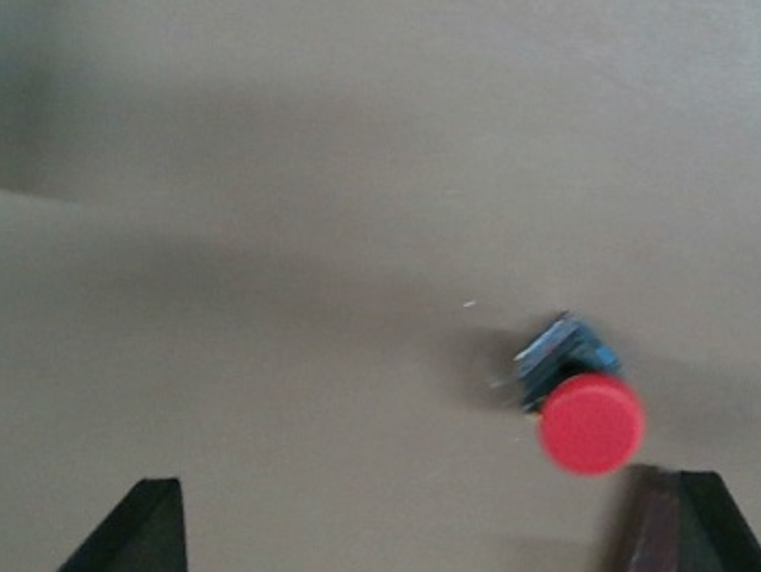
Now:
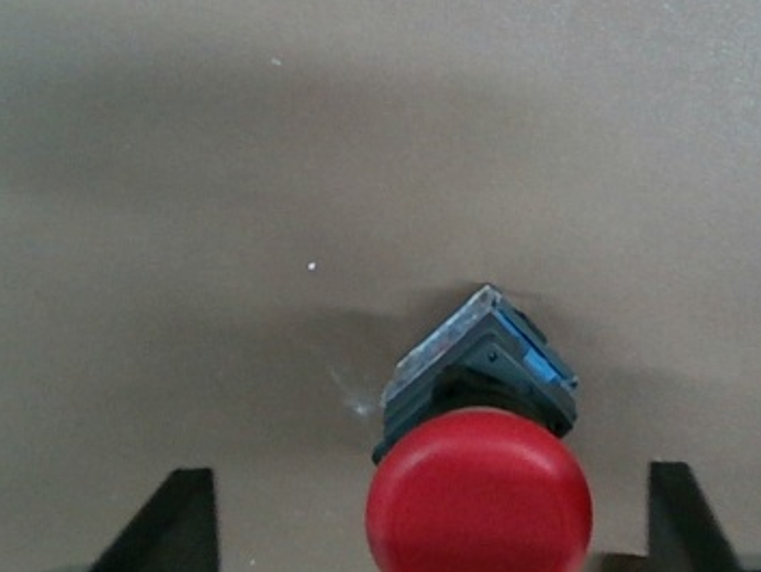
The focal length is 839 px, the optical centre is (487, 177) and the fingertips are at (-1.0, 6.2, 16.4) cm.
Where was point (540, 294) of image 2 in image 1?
[597, 316]
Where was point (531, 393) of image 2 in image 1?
[601, 370]
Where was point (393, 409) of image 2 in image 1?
[526, 381]
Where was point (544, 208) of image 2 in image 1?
[598, 268]
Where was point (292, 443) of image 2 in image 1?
[458, 404]
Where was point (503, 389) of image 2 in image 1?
[589, 368]
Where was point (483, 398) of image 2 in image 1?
[585, 372]
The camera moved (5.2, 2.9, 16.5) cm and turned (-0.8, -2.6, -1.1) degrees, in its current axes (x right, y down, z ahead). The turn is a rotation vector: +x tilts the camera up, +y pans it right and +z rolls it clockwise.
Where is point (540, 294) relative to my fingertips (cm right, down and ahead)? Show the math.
In image 1: (597, 316)
Lens distortion: small
With the camera's turn undone = (597, 316) rotated by (0.8, 2.6, 1.1) degrees = (633, 307)
Disparity in x = 633 - 540 = 93 px
Pixels from centre = 633 - 487 = 146 px
Depth = (focal length * move right - pixels from centre * move ahead) / disparity = (839 * 5.2 - 146 * 16.5) / 93 = (4362.8 - 2409) / 93 = 1953.8 / 93 = 21.0 cm
Right of the camera = (x - centre x) * depth / focal length = (540 - 487) * 21.0 / 839 = 1.3 cm
Down from the camera = (y - centre y) * depth / focal length = (294 - 177) * 21.0 / 839 = 2.9 cm
Offset = (right, down, depth) - fingertips = (1.3, 2.9, 21.0) - (-1.0, 6.2, 16.4) = (2.3, -3.3, 4.6) cm
Would the fingertips close on that exact spot? no
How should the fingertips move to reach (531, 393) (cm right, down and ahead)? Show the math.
In image 1: (601, 370)
Lens distortion: small
With the camera's turn undone = (601, 370) rotated by (0.8, 2.6, 1.1) degrees = (636, 362)
Disparity in x = 636 - 531 = 105 px
Pixels from centre = 636 - 487 = 149 px
Depth = (focal length * move right - pixels from centre * move ahead) / disparity = (839 * 5.2 - 149 * 16.5) / 105 = (4362.8 - 2458.5) / 105 = 1904.3 / 105 = 18.1 cm
Right of the camera = (x - centre x) * depth / focal length = (531 - 487) * 18.1 / 839 = 0.9 cm
Down from the camera = (y - centre y) * depth / focal length = (393 - 177) * 18.1 / 839 = 4.7 cm
Offset = (right, down, depth) - fingertips = (0.9, 4.7, 18.1) - (-1.0, 6.2, 16.4) = (1.9, -1.5, 1.7) cm
Would the fingertips close on that exact spot? no
